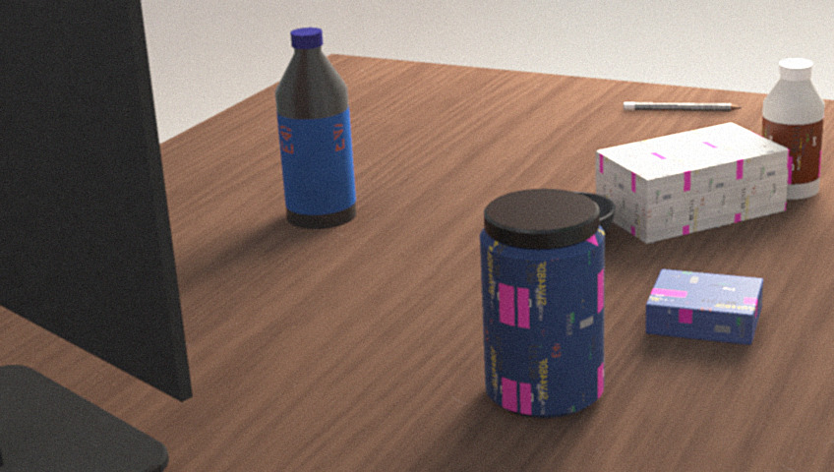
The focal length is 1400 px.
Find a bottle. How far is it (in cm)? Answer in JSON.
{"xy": [315, 137], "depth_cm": 130.9}
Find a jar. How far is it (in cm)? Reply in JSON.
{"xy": [543, 302], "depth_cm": 95.7}
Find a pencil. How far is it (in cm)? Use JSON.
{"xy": [680, 106], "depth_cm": 161.2}
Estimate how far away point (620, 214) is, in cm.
130.6
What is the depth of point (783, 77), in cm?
132.7
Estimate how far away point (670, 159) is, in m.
1.29
